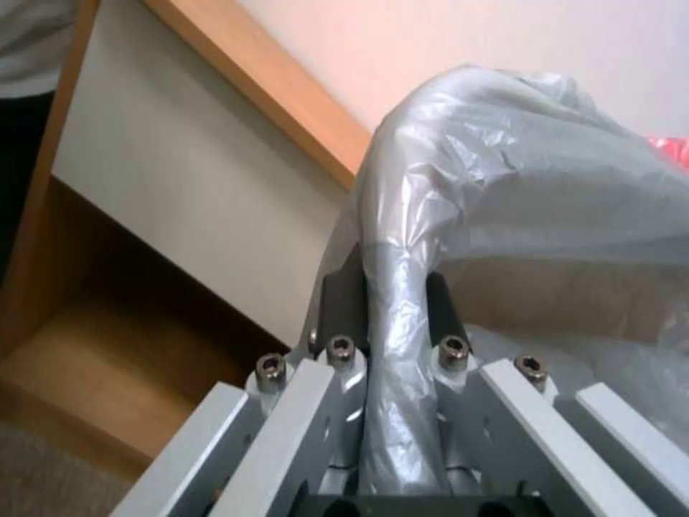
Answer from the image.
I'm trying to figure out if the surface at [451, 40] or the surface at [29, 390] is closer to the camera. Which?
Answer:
The surface at [29, 390].
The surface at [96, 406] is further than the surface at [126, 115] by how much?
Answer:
5 inches.
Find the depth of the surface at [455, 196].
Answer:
5 inches.
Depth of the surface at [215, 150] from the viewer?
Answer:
12 inches.
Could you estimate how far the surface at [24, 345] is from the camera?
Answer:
16 inches.
